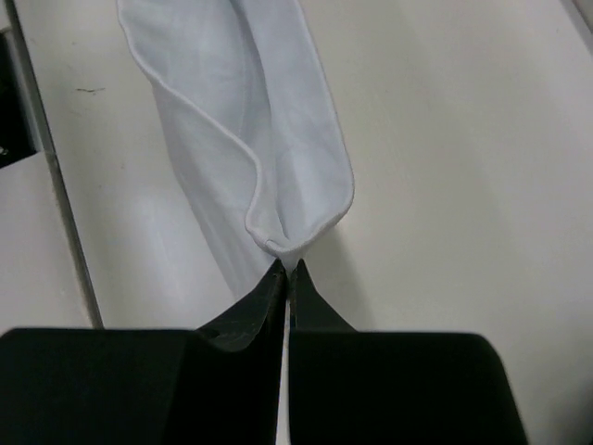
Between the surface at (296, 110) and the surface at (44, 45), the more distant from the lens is the surface at (44, 45).
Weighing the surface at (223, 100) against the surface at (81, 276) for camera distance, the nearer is the surface at (223, 100).
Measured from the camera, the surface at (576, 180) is 43cm away.
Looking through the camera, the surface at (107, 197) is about 47cm away.
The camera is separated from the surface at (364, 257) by 44cm.
